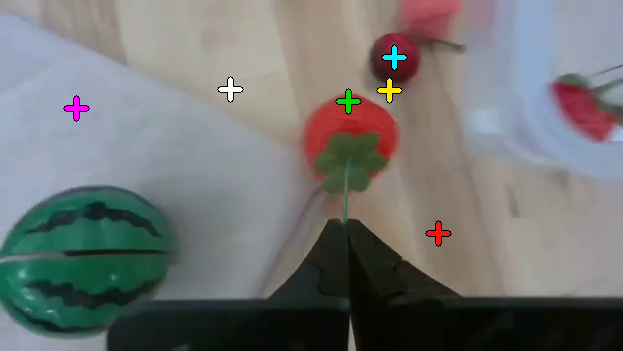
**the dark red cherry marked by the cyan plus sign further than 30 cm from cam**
No

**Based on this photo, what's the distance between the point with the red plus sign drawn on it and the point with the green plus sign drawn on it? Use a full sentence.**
The segment joining the point with the red plus sign drawn on it and the point with the green plus sign drawn on it has a length of 8.1 cm.

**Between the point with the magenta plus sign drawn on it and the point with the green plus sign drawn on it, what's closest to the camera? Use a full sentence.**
When the point with the magenta plus sign drawn on it and the point with the green plus sign drawn on it are compared by distance to the camera, the closer is the point with the green plus sign drawn on it.

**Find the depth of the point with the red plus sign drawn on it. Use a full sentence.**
Relative to the camera, the point with the red plus sign drawn on it sits at a depth of 15.9 cm.

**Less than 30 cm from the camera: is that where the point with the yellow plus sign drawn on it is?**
Yes

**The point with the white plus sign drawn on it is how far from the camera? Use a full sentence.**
In this image, the depth of the point with the white plus sign drawn on it is roughly 17.2 cm.

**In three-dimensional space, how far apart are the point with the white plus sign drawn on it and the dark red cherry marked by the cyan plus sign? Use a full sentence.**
The real-world distance between the point with the white plus sign drawn on it and the dark red cherry marked by the cyan plus sign is approximately 8.7 cm.

